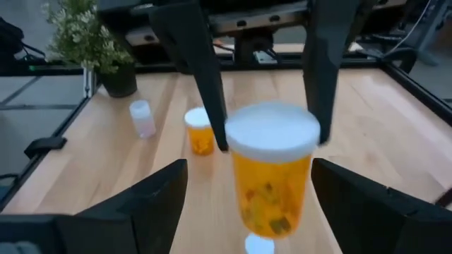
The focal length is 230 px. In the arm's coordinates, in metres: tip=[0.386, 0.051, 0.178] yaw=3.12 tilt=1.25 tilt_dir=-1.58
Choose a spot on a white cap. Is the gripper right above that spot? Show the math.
White cap: pixel (272, 130)
Spot straight below the gripper: (249, 167)
Offset right in the image ≈ 0.011 m
Offset up in the image ≈ 0.007 m
Image right, in the arm's axes = (cos(yaw), sin(yaw)) = (cos(3.12), sin(3.12)) = (-1.000, 0.022)
Image up, in the arm's axes = (-sin(yaw), cos(yaw)) = (-0.022, -1.000)
Move = offset right × image right + offset up × image up = 0.011 × (-1.000, 0.022) + 0.007 × (-0.022, -1.000) = (-0.011, -0.007) m
New position = tip + move = (0.386, 0.051) + (-0.011, -0.007) = (0.375, 0.044) m
Distance to move = √((-0.011)² + (-0.007)²) = 0.013 m
Lined up (within 0.02 m)? 0.013 < 0.02, so yes
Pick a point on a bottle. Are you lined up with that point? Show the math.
Bottle: pixel (251, 166)
Spot straight below the gripper: (249, 167)
Offset right in the image ≈ 0.000 m
Offset up in the image ≈ -0.003 m
Image right, in the arm's axes = (cos(yaw), sin(yaw)) = (cos(3.12), sin(3.12)) = (-1.000, 0.022)
Image up, in the arm's axes = (-sin(yaw), cos(yaw)) = (-0.022, -1.000)
Move = offset right × image right + offset up × image up = 0.000 × (-1.000, 0.022) + (-0.003) × (-0.022, -1.000) = (0.000, 0.003) m
New position = tip + move = (0.386, 0.051) + (0.000, 0.003) = (0.386, 0.054) m
Distance to move = √(0.000² + 0.003²) = 0.003 m
Lined up (within 0.02 m)? 0.003 < 0.02, so yes
